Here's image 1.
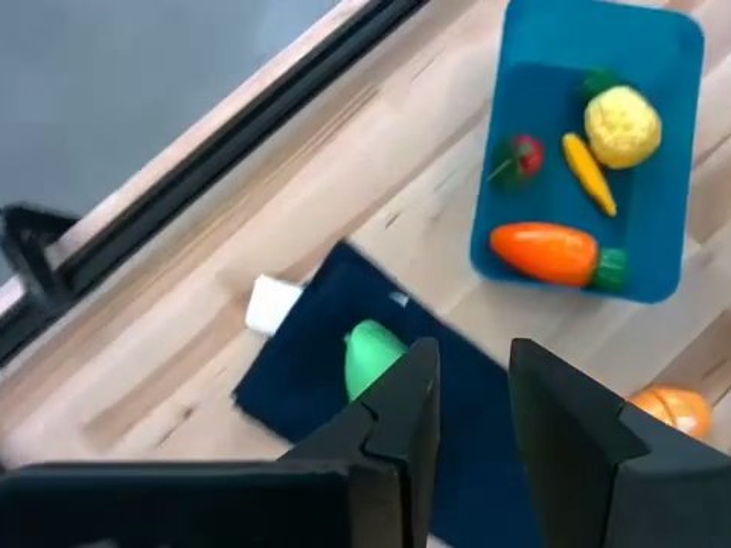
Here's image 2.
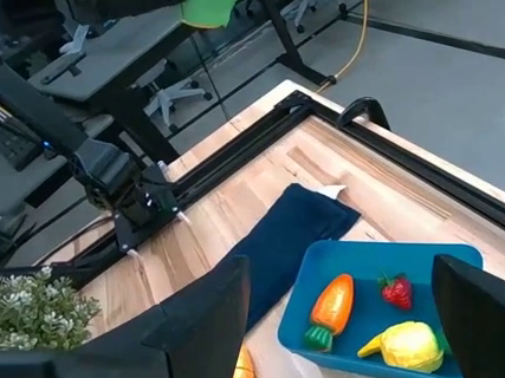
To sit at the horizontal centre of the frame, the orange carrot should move left.
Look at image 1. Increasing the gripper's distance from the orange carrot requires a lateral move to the left.
